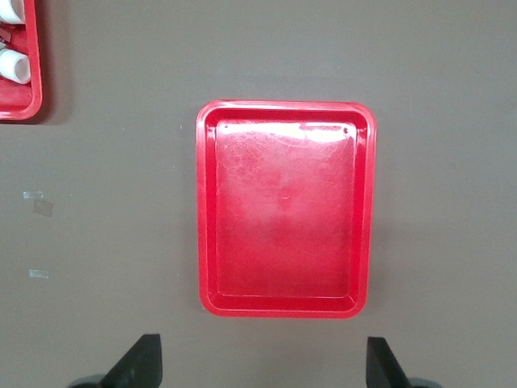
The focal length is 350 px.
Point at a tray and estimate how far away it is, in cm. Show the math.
Location: (285, 166)
Endpoints: (286, 102), (286, 317)
Size in pixels = 317 - 102 = 215 px
Real size ≈ 33.3 cm
Depth = focal length · real size / size in pixels = 350 · 33.3 / 215 = 54.2 cm
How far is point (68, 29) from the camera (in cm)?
51.9
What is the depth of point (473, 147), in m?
0.546
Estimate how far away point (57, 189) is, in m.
0.555
